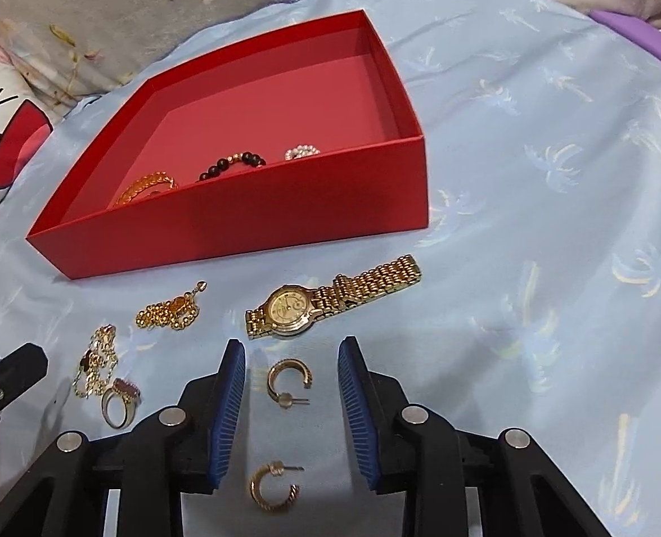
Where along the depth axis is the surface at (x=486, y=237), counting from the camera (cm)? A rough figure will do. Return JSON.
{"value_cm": 15}
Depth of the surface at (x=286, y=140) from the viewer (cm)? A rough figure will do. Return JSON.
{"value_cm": 23}
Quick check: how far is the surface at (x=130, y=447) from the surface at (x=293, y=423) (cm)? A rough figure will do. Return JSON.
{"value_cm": 7}
